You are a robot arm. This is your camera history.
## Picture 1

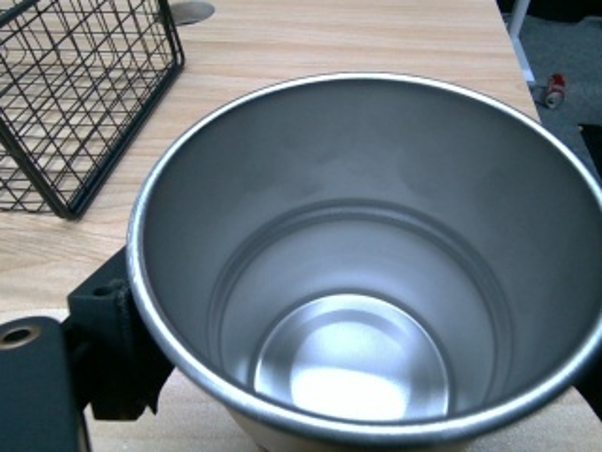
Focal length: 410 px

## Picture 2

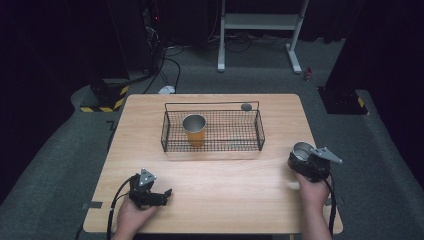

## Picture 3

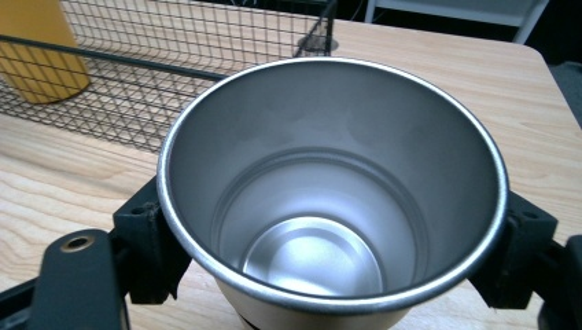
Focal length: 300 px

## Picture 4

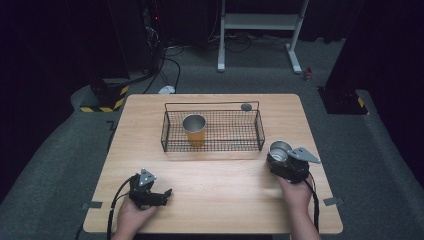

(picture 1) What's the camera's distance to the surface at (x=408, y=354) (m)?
Roughly 0.107 m
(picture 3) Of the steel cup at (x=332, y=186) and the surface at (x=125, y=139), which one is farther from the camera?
The surface at (x=125, y=139)
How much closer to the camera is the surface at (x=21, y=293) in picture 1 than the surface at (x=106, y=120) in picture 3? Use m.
0.090 m
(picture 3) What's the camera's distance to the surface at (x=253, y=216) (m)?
Roughly 0.113 m
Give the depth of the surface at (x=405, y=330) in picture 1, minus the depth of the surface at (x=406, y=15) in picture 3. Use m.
-1.738 m
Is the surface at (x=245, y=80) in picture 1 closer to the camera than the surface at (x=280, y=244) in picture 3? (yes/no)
No
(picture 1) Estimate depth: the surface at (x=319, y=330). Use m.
Roughly 0.115 m
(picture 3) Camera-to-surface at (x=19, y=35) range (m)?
Roughly 0.225 m
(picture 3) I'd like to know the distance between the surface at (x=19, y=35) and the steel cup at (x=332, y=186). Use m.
Roughly 0.269 m
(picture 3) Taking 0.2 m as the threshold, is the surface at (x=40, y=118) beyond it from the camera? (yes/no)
Yes
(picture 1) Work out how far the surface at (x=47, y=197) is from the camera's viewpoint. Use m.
Roughly 0.170 m
